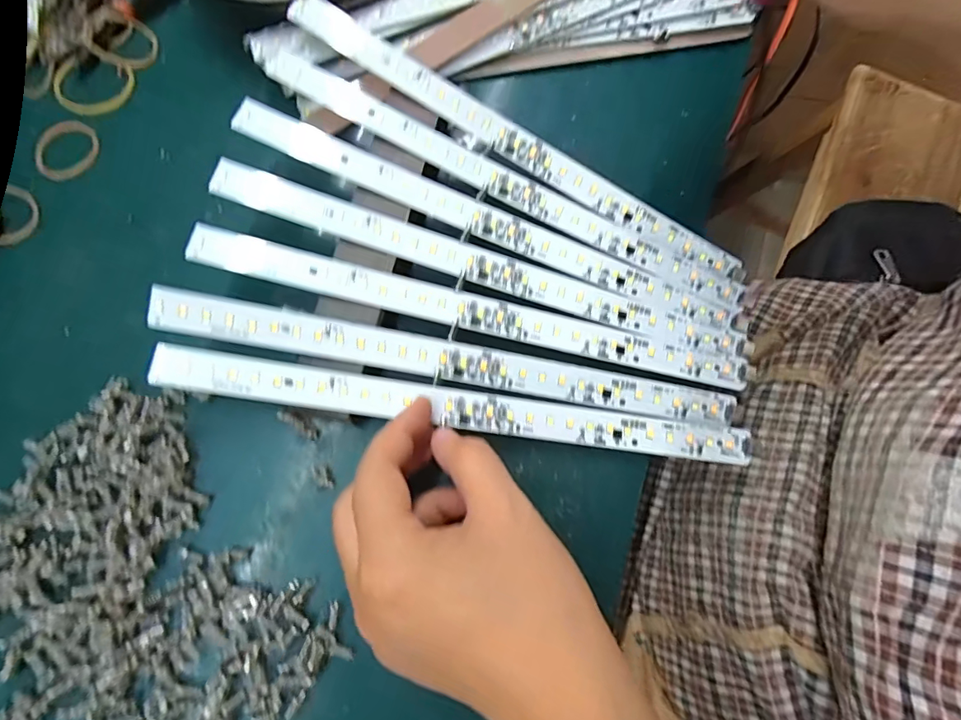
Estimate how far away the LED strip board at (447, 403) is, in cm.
23.5
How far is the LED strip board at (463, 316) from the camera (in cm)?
24.9
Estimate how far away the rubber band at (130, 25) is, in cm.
29.8
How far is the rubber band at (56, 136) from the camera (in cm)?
28.4
